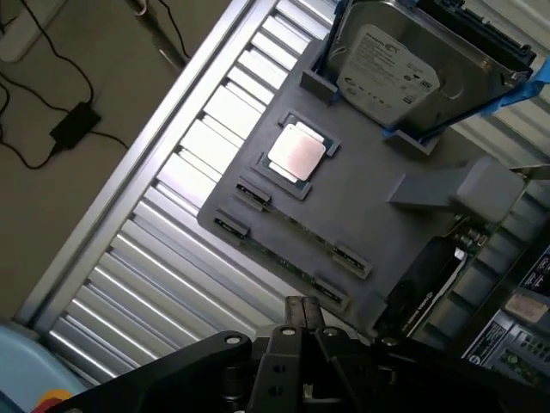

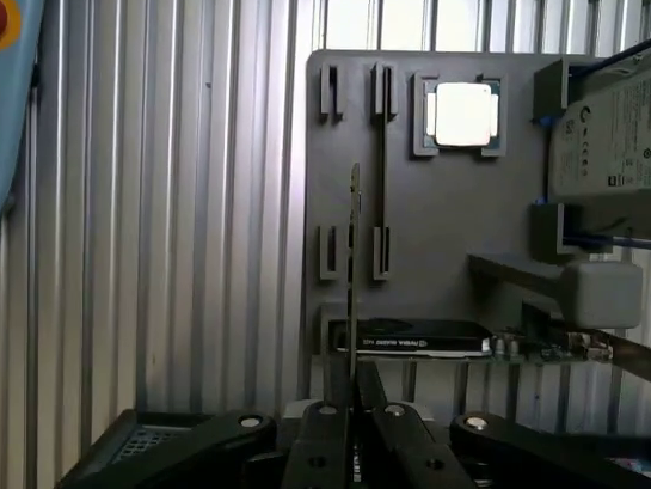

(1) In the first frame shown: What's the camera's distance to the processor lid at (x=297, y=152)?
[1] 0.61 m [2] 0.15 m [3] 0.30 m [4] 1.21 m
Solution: 3
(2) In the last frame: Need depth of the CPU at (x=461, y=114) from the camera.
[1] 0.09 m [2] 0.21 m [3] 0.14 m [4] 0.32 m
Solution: 4
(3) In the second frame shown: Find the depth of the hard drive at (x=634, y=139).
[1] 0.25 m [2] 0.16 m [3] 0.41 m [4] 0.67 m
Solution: 1
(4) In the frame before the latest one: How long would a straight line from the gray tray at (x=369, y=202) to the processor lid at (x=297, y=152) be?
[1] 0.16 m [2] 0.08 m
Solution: 2
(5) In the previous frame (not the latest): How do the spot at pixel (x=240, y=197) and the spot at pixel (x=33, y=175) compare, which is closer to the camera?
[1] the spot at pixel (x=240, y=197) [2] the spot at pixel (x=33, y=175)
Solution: 1
